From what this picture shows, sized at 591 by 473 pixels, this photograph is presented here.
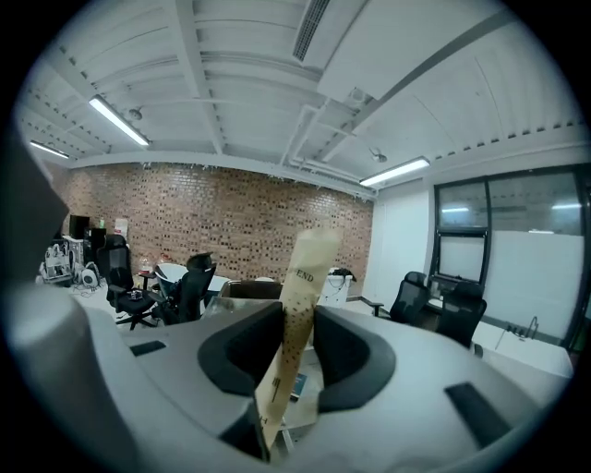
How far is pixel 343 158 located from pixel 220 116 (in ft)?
6.691

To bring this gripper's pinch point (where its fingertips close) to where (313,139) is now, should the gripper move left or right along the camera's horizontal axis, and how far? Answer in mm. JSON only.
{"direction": "right", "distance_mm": 254}

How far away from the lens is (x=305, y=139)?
1524 mm

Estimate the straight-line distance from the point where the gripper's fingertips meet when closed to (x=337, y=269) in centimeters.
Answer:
266.4

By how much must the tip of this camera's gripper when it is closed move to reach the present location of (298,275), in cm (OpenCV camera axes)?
(0.8, -2.1, -0.4)

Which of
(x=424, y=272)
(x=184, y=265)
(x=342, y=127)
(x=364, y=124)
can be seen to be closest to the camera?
(x=364, y=124)

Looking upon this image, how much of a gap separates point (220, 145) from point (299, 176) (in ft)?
4.896

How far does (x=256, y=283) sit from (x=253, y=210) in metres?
1.703

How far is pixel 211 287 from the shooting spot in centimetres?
176.6

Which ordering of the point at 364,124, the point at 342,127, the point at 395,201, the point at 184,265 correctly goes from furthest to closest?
the point at 395,201 > the point at 184,265 > the point at 342,127 > the point at 364,124

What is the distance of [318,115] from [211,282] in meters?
2.588

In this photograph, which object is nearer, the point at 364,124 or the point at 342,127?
the point at 364,124

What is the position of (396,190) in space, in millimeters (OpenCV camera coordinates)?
(2020, -869, 2410)

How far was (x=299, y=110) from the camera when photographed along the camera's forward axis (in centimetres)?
131.2

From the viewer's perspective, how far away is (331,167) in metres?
2.156

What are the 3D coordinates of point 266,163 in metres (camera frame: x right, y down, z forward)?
(-0.554, -1.256, 2.288)

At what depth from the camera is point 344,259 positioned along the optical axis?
2852mm

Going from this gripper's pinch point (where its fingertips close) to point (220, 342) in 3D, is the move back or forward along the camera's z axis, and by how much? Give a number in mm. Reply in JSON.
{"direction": "back", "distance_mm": 50}

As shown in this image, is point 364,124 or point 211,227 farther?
point 211,227

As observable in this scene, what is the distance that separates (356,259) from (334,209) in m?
1.223

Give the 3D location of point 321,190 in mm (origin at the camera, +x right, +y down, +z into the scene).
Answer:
(486, -851, 2676)

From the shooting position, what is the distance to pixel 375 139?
155.8 centimetres

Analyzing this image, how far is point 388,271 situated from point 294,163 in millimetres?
2672

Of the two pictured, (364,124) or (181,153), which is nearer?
(364,124)

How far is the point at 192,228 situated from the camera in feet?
6.751

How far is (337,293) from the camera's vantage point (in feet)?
7.604

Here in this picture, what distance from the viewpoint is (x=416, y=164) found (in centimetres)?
125.4
